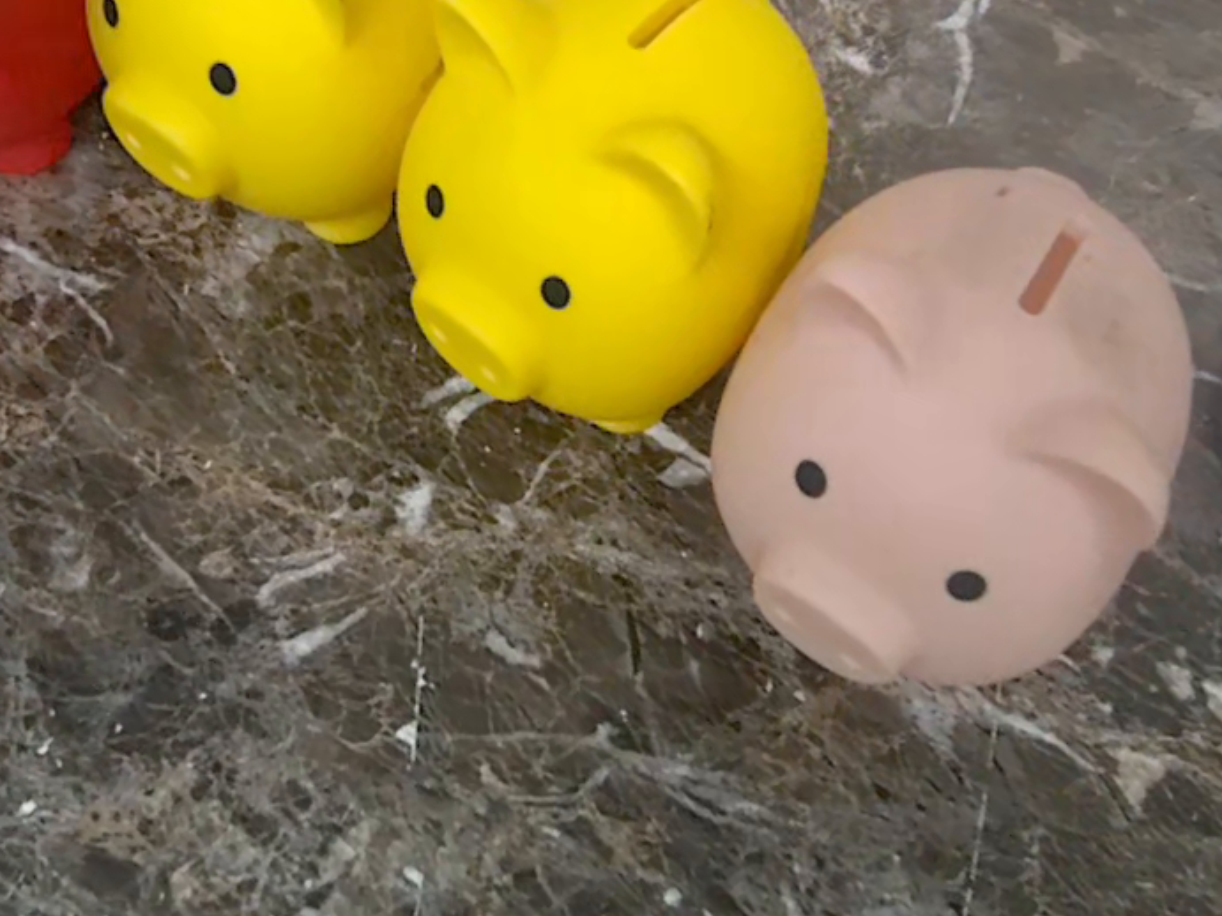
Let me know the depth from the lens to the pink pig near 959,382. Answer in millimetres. approx. 233 millimetres
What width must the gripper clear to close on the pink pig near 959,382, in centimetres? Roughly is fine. approx. 9 centimetres
